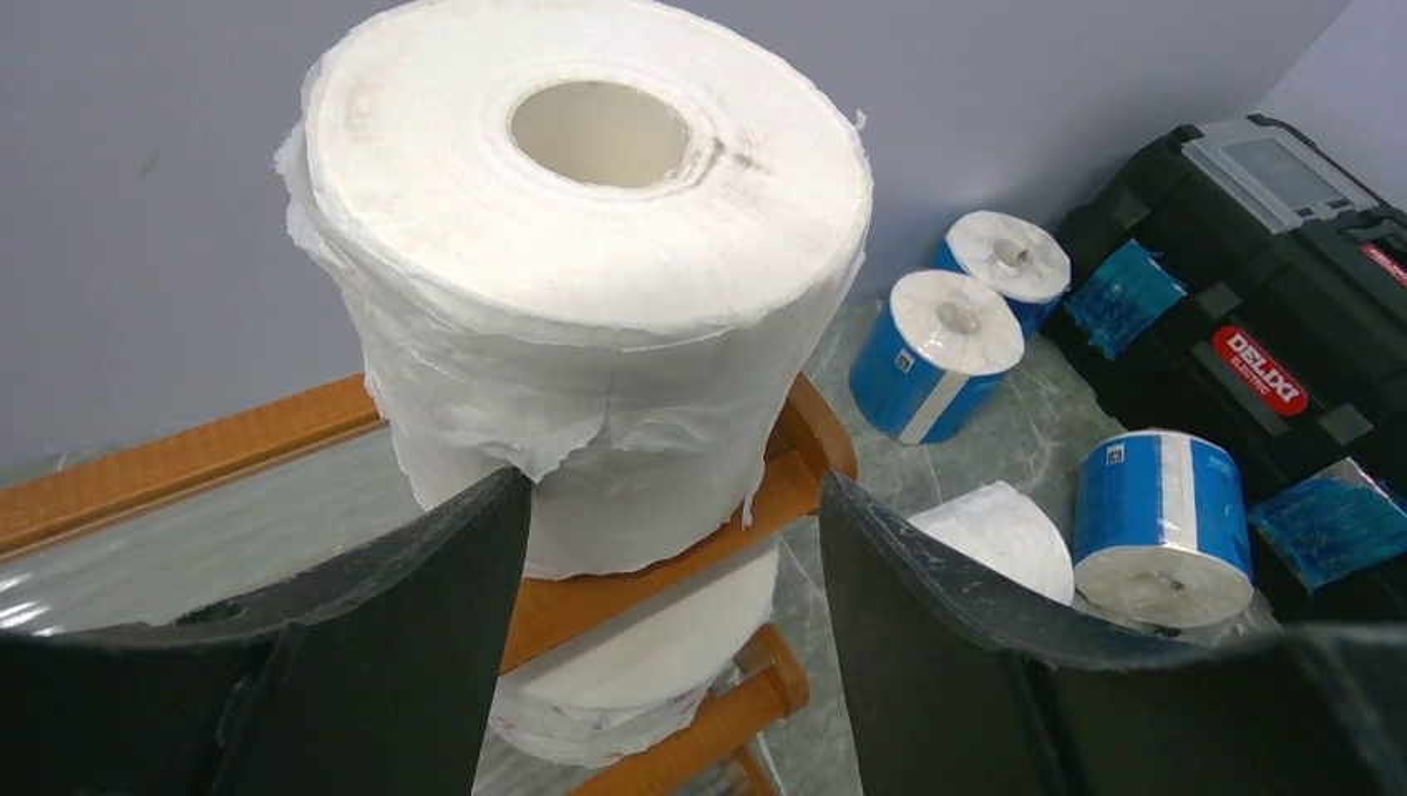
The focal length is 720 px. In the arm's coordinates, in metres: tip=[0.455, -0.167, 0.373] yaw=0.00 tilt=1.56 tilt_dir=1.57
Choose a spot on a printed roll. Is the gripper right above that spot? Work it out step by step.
Printed roll: at (944, 347)
Where the gripper would land: (672, 486)
Gap right in the image ≈ 0.232 m
Gap up in the image ≈ 0.292 m
Image right, in the arm's axes = (cos(yaw), sin(yaw)) = (cos(0.00), sin(0.00)) = (1.000, 0.000)
Image up, in the arm's axes = (-sin(yaw), cos(yaw)) = (0.000, 1.000)
Move = gap right × image right + gap up × image up = 0.232 × (1.000, 0.000) + 0.292 × (0.000, 1.000) = (0.232, 0.292) m
New position = tip + move = (0.455, -0.167) + (0.232, 0.292) = (0.687, 0.125) m
Length of the move = √(0.232² + 0.292²) = 0.373 m
Lined up (within 0.02 m)? 0.373 ≥ 0.02, so no
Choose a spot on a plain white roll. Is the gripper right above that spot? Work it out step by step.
Plain white roll: at (481, 158)
Where the gripper would land: (672, 486)
Gap right in the image ≈ -0.043 m
Gap up in the image ≈ 0.037 m
Image right, in the arm's axes = (cos(yaw), sin(yaw)) = (cos(0.00), sin(0.00)) = (1.000, 0.000)
Image up, in the arm's axes = (-sin(yaw), cos(yaw)) = (0.000, 1.000)
Move = gap right × image right + gap up × image up = -0.043 × (1.000, 0.000) + 0.037 × (0.000, 1.000) = (-0.043, 0.037) m
New position = tip + move = (0.455, -0.167) + (-0.043, 0.037) = (0.412, -0.130) m
Length of the move = √((-0.043)² + 0.037²) = 0.057 m
Lined up (within 0.02 m)? 0.057 ≥ 0.02, so no
